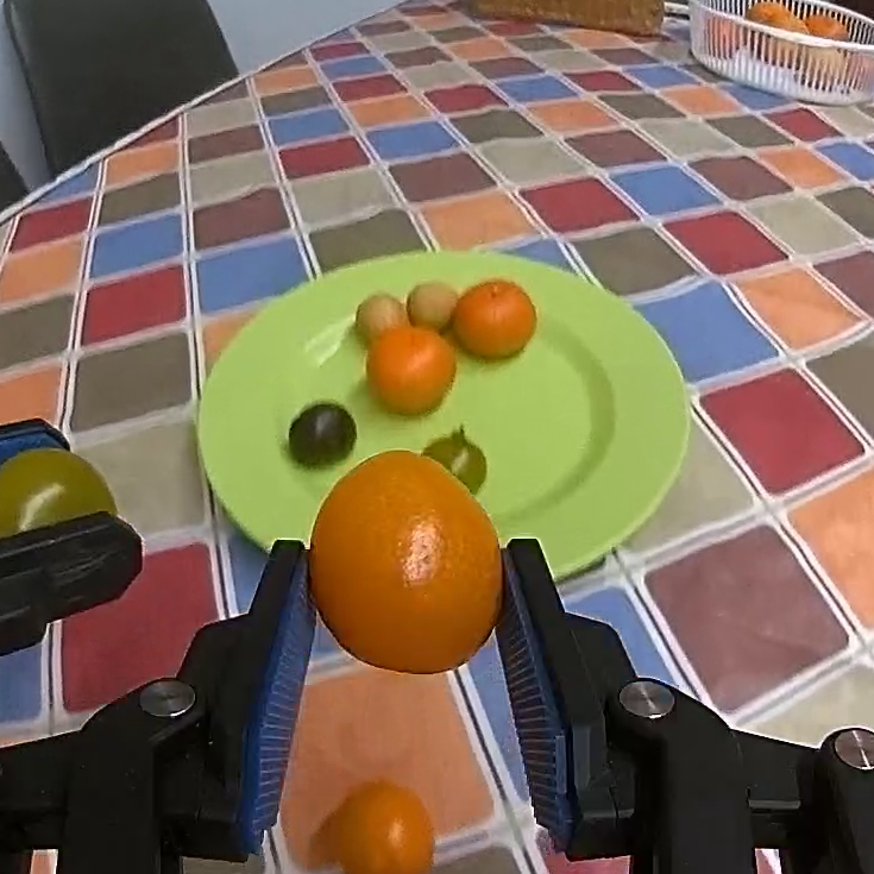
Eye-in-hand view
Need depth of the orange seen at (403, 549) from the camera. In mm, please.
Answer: 107 millimetres.
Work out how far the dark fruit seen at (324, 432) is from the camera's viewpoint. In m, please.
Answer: 0.310 metres.
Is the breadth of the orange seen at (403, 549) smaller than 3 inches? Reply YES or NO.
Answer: YES.
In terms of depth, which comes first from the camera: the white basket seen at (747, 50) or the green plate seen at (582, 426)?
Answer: The green plate.
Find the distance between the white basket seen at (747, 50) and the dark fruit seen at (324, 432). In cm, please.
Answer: 69.3 centimetres.
